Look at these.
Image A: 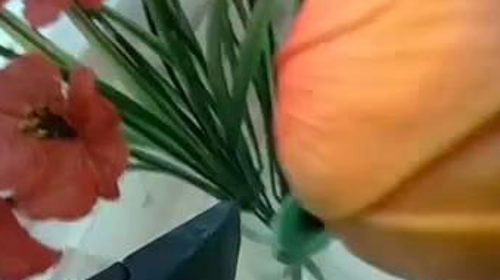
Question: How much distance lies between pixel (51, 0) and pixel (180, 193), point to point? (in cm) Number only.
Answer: 25.2

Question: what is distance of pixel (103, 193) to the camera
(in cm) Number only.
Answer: 13.1

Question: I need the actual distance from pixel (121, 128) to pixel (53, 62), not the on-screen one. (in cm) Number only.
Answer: 2.4

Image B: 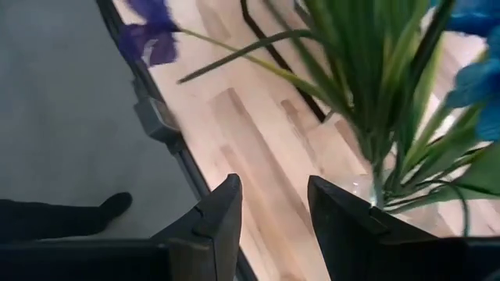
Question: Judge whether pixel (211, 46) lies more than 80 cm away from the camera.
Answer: No.

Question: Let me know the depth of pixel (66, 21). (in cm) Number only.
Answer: 145.0

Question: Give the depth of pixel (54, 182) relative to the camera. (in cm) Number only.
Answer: 123.0

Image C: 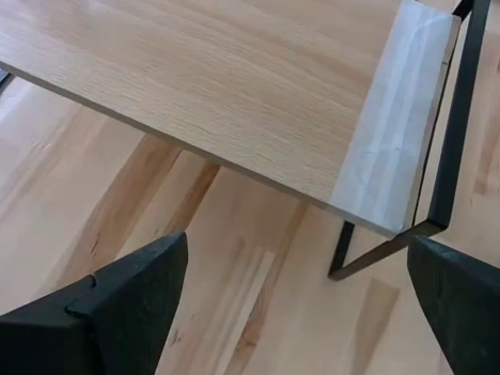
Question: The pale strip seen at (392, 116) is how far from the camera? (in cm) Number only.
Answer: 22.3

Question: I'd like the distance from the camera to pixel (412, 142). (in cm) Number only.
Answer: 21.6

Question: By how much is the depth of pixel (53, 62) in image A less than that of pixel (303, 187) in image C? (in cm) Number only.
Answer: 6.9

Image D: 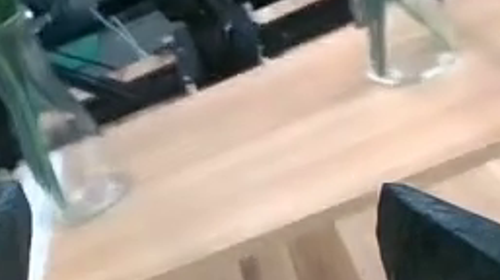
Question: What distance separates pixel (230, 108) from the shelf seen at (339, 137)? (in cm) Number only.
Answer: 11.6

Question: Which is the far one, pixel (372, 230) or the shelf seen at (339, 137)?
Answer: pixel (372, 230)

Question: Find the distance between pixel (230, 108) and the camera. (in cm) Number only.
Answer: 49.5

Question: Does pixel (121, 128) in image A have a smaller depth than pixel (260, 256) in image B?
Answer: Yes.

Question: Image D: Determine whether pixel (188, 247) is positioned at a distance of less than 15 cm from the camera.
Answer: No.

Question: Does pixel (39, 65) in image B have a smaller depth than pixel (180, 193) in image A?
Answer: No.

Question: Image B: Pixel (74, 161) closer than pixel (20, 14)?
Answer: Yes.

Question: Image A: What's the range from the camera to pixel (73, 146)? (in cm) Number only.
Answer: 13.2

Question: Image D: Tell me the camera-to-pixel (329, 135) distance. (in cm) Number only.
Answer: 41.1

